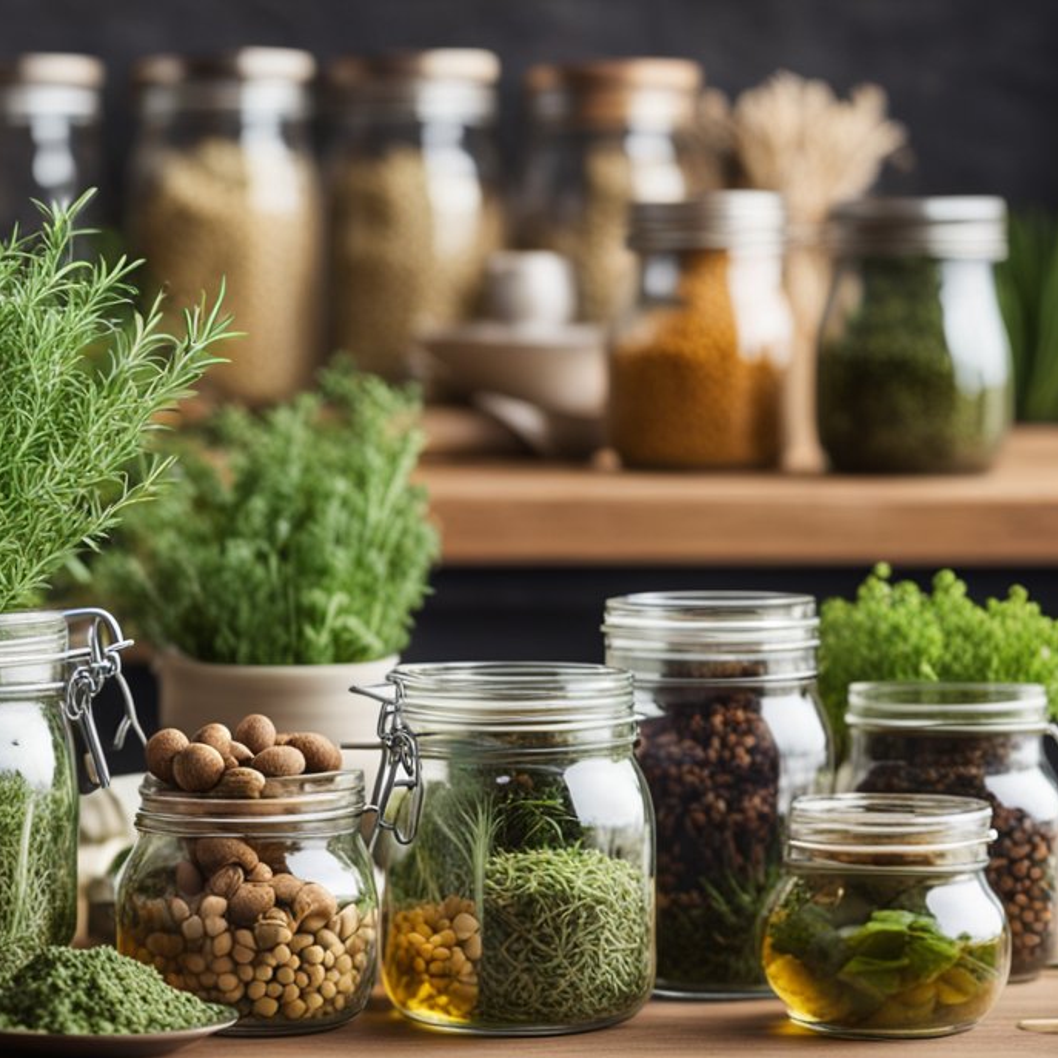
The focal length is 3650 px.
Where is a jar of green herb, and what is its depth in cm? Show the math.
Pixel: (516, 850)
Opposite edges: (499, 664), (533, 1032)
Size in pixels = √((533 - 499)² + (1032 - 664)²) = 370 px
Actual size ≈ 12.2 cm
Distance = focal length · actual size / size in pixels = 3650 · 12.2 / 370 = 120.4 cm
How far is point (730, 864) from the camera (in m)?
1.271
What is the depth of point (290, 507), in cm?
144.4
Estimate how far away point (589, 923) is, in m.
1.200
